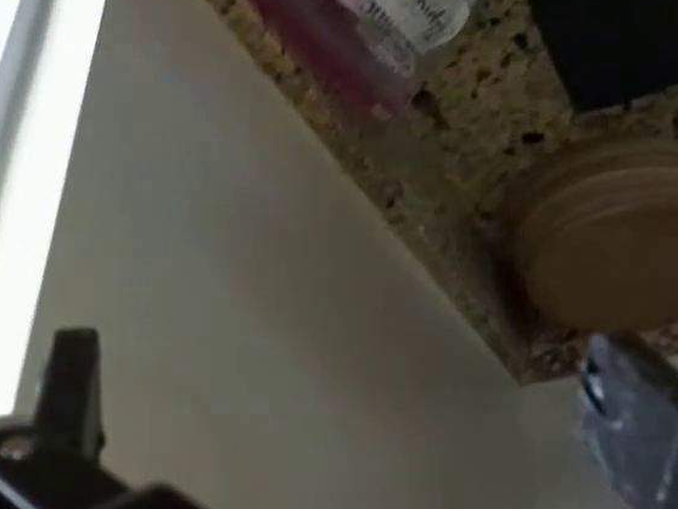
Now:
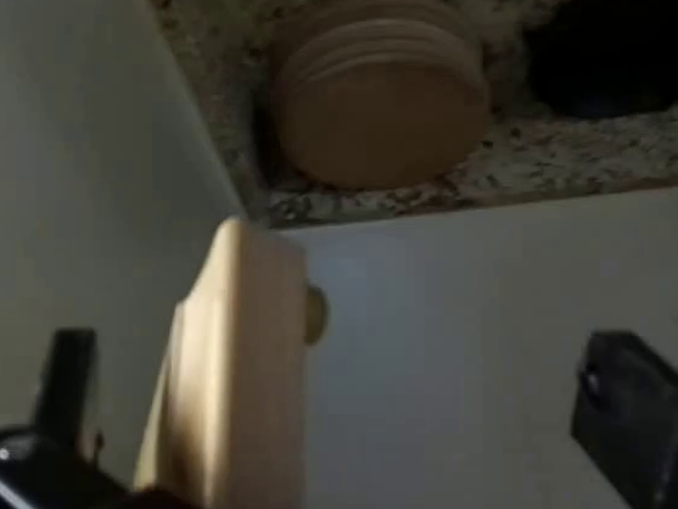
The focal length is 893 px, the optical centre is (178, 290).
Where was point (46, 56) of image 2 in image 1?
[289, 293]
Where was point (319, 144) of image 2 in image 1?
[571, 297]
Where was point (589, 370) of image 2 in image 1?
on the gripper
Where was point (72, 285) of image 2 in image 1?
[341, 498]
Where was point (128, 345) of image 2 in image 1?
out of view
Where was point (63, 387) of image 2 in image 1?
on the gripper
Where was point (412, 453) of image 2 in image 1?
out of view
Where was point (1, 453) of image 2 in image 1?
on the gripper
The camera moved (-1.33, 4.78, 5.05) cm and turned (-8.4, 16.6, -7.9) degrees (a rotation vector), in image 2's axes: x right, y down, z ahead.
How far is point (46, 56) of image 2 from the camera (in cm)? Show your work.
In image 1: (289, 293)
Lens distortion: small
Corrected for the turn = (289, 293) rotated by (8.4, -16.6, 7.9) degrees = (36, 158)
Parallax in y = 158 - 56 = 102 px
Pixels from centre = 158 - 290 = -132 px
Depth = (focal length × move down - pixels from centre × move ahead) / parallax = (893 × 4.78 - (-132) × 5.05) / 102 = (4268.54 - (-666.6)) / 102 = 4935.14 / 102 = 48.4 cm
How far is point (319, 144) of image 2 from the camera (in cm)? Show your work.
In image 1: (571, 297)
Lens distortion: small
Corrected for the turn = (571, 297) rotated by (8.4, -16.6, 7.9) degrees = (296, 203)
Parallax in y = 203 - 144 = 59 px
Pixels from centre = 203 - 290 = -87 px
Depth = (focal length × move down - pixels from centre × move ahead) / parallax = (893 × 4.78 - (-87) × 5.05) / 59 = (4268.54 - (-439.35)) / 59 = 4707.89 / 59 = 79.8 cm
